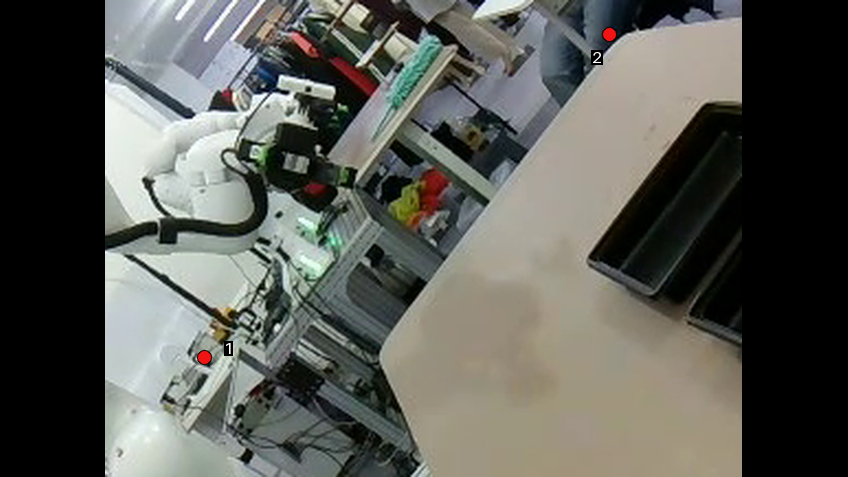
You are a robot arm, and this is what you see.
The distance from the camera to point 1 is 9.1ft.
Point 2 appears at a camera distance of 8.9ft.
